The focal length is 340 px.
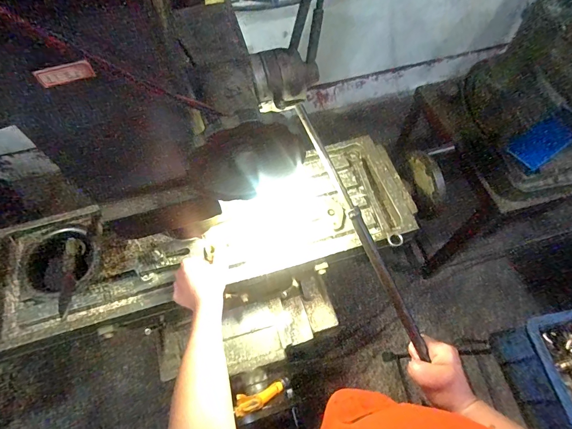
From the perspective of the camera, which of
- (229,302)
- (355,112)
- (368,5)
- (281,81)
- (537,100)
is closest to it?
(281,81)

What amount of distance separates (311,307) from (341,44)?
4.522ft

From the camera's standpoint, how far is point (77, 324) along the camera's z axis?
0.570 meters

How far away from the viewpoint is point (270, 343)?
2.325 ft

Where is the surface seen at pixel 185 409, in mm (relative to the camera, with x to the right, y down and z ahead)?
(-105, 205, 351)

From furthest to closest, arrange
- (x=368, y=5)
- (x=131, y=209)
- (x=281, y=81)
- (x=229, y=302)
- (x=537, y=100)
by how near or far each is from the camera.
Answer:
(x=368, y=5) → (x=537, y=100) → (x=229, y=302) → (x=281, y=81) → (x=131, y=209)

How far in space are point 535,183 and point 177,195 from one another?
95.1 cm

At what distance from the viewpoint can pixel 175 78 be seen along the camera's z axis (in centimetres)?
33.1

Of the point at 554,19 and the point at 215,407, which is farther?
the point at 554,19

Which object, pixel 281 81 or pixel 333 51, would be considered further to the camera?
pixel 333 51

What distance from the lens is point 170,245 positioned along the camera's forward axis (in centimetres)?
60.4

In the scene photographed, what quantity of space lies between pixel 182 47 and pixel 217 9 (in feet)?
0.175

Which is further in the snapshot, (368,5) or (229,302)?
(368,5)

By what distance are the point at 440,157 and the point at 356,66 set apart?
0.900m

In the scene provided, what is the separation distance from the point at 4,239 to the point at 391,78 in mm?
1810

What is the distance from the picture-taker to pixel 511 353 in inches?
25.15

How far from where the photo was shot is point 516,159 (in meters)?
0.910

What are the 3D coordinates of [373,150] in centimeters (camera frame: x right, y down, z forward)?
(18.7, -13.5, 71.5)

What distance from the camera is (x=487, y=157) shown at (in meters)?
0.982

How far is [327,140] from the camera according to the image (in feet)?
6.569

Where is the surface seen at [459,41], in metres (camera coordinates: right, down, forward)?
(0.900, -0.900, 1.743)

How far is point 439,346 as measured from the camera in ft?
1.504

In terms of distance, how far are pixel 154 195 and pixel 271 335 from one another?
471 millimetres
